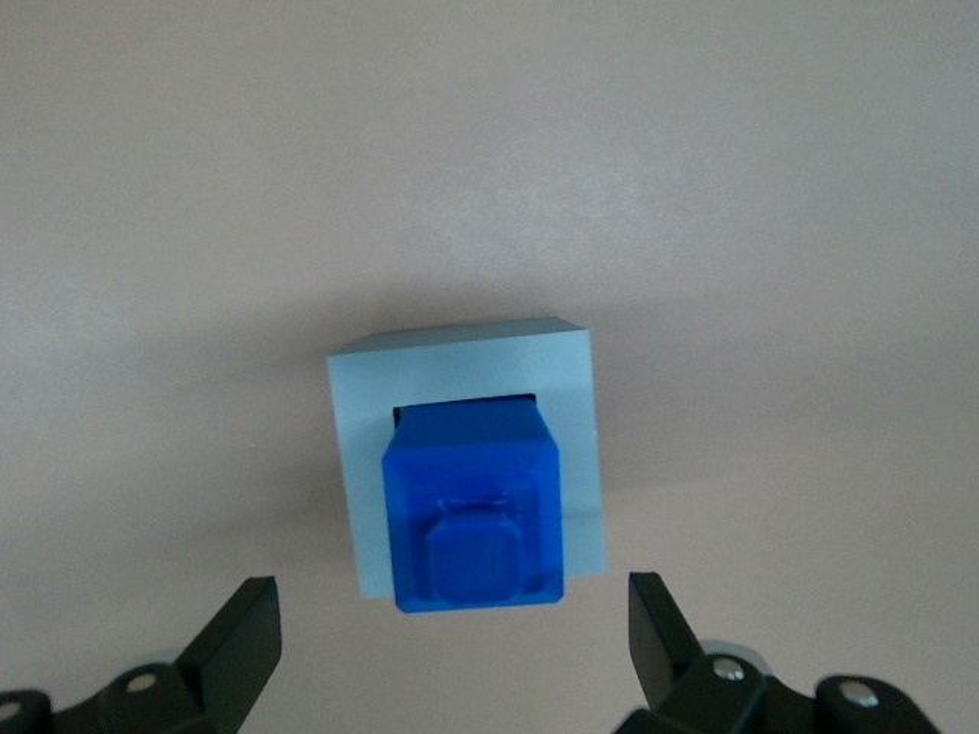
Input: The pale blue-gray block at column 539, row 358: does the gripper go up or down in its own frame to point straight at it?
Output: Up.
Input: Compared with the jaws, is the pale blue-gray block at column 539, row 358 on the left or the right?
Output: right
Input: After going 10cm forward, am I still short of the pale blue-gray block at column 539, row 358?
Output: No.
